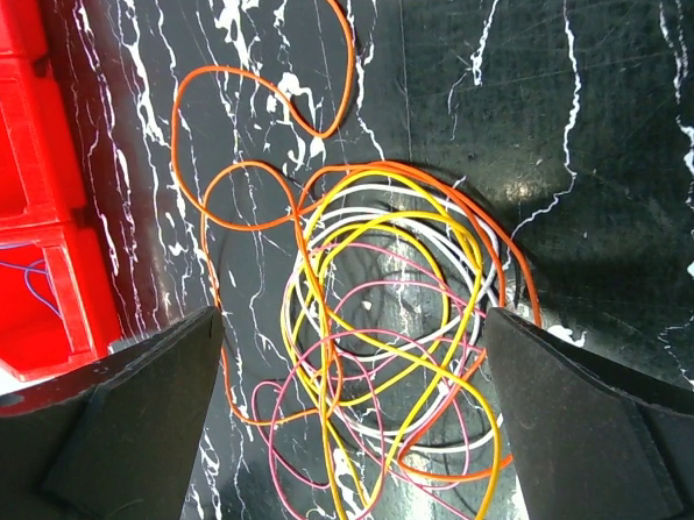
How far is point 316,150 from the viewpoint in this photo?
20.3cm

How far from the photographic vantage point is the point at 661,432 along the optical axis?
6.1cm

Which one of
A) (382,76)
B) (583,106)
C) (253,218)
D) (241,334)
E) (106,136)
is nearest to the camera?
(583,106)

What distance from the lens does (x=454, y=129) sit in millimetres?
158

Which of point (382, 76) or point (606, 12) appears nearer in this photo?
point (606, 12)

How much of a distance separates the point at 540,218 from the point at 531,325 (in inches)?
1.58

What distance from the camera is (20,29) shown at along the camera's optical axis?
0.330m

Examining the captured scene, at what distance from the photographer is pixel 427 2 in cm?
15.2

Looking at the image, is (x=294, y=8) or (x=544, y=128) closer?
(x=544, y=128)

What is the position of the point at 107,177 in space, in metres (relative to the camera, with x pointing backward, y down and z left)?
(-0.350, -0.063, 0.182)

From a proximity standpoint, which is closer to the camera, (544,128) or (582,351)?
(582,351)

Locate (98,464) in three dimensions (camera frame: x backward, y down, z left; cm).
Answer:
(-8.1, 3.6, 4.4)

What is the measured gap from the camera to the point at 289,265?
234mm

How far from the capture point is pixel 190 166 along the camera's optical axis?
272mm

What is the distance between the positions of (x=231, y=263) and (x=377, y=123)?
13.3 centimetres

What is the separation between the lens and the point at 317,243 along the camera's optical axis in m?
0.216

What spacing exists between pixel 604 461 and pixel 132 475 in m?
0.089

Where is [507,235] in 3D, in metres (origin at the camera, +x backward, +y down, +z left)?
(-0.154, -0.008, -0.054)

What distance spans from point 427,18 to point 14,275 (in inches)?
19.27

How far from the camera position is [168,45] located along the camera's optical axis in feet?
0.842

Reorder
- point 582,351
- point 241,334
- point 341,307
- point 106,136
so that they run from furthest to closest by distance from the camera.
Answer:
point 106,136 > point 241,334 > point 341,307 > point 582,351

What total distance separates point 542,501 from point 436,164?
0.111m

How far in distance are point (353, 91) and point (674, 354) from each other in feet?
0.469
